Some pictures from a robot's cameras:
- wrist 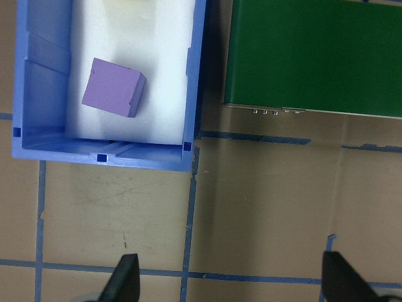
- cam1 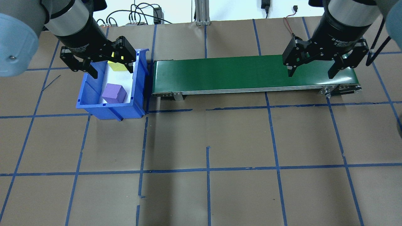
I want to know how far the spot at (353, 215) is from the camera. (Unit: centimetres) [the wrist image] 49.7
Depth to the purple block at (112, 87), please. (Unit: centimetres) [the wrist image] 38.3
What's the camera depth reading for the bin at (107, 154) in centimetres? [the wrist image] 34.4
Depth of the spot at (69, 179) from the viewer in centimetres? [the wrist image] 48.6
